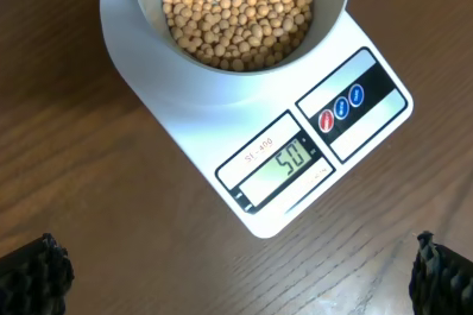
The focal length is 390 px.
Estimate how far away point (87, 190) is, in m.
0.272
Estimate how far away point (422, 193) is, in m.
0.289
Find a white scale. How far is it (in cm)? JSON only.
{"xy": [273, 130], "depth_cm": 26.5}
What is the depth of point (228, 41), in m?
0.236
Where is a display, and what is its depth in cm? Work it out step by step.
Position in the image: (292, 157)
Edges: (247, 197), (304, 147)
Apparent size = √((304 − 247)² + (197 − 147)²) = 76 px
Physical size ≈ 5.1 cm
Depth = focal length × physical size ÷ apparent size = 390 × 5.1 ÷ 76 = 26.2 cm
